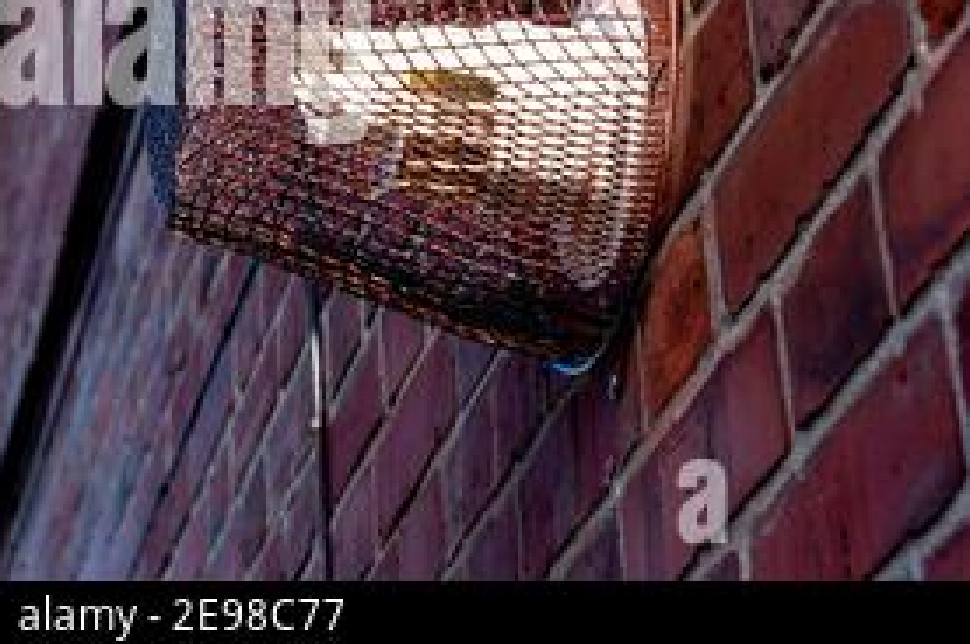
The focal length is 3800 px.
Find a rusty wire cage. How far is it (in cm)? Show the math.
Pixel: (435, 85)
Endpoints: (176, 71), (674, 106)
Size in the image = sqrt((674 - 176)^2 + (106 - 71)^2) = 499 px
True size ≈ 24.0 cm
Depth = focal length * true size / size in the image = 3800 * 24.0 / 499 = 182.8 cm
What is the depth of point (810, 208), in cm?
165.0
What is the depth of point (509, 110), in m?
1.78
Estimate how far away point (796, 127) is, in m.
1.67
